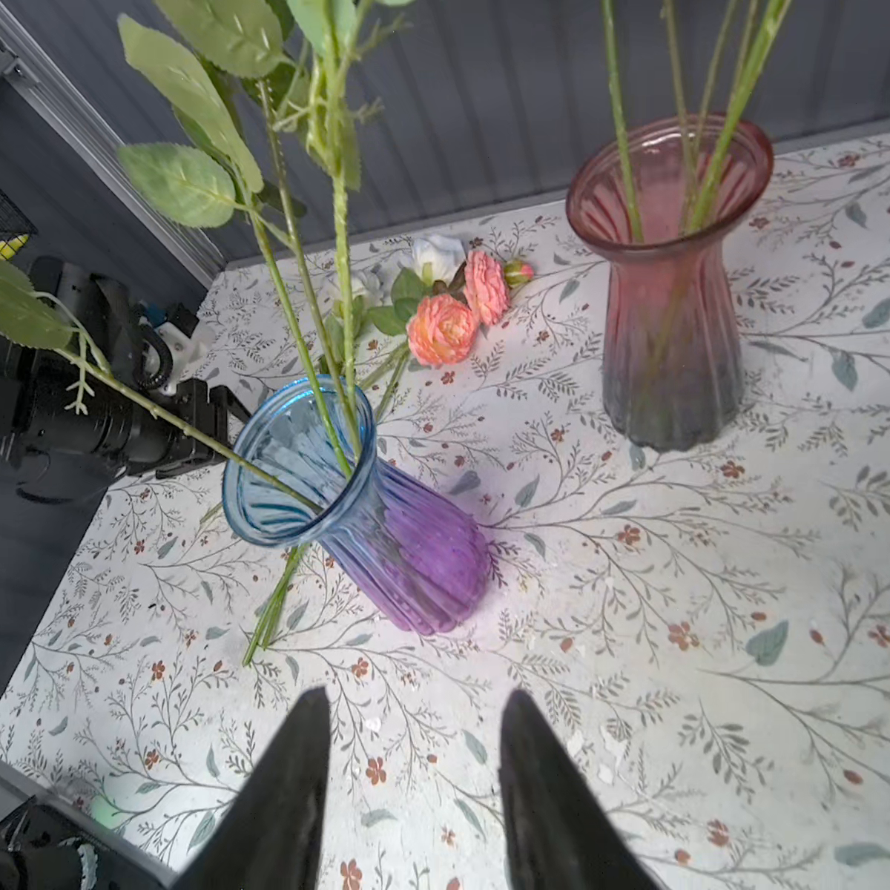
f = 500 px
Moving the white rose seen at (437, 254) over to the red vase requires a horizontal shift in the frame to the right.
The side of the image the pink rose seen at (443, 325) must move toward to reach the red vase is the right.
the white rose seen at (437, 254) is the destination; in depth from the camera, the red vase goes farther
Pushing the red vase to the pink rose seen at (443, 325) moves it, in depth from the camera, farther
